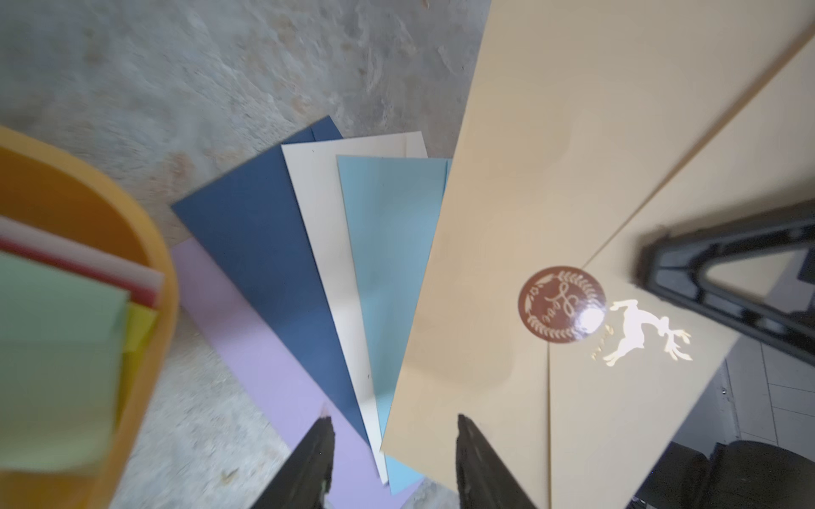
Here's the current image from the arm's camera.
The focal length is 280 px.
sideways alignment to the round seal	6.9 centimeters to the right
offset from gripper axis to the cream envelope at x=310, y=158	5.5 centimeters to the left, 6.3 centimeters up
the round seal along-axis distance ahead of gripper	3.8 centimeters
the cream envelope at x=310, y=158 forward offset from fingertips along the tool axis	12.7 centimeters
